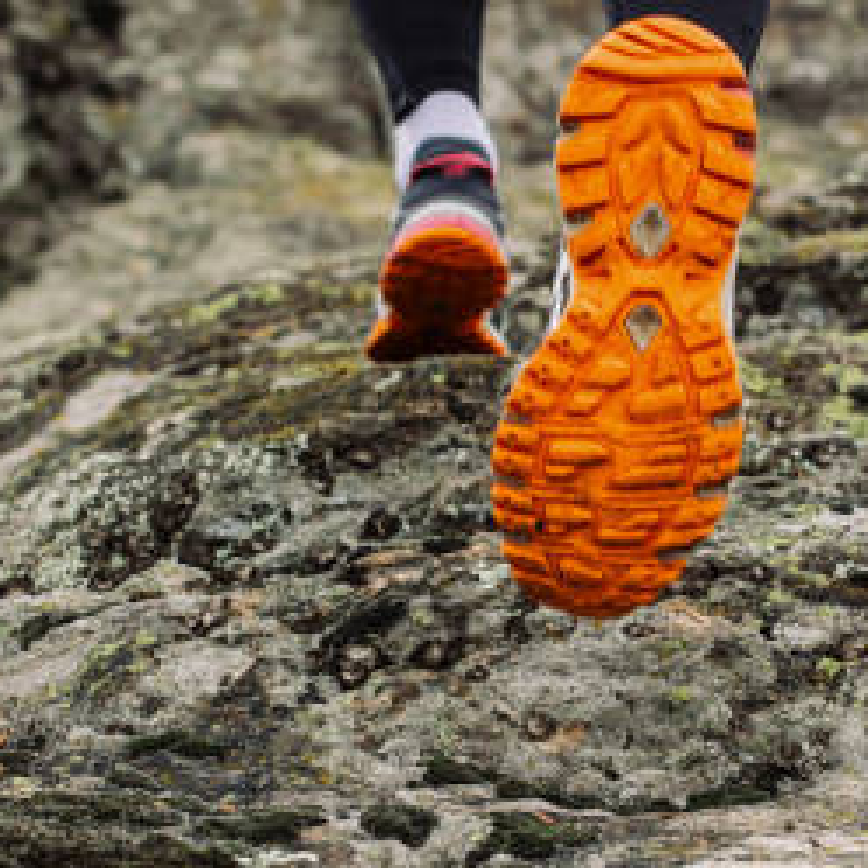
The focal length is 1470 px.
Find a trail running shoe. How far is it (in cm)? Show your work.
Position in the image: (635, 323)
Opposite edges: (593, 610), (677, 22)
Size in the image = √((677 − 593)² + (610 − 22)²) = 594 px
Actual size ≈ 27.0 cm
Distance = focal length × actual size / size in the image = 1470 × 27.0 / 594 = 66.8 cm
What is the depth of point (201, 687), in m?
0.850
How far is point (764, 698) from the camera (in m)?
0.847
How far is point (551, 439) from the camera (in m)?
0.684
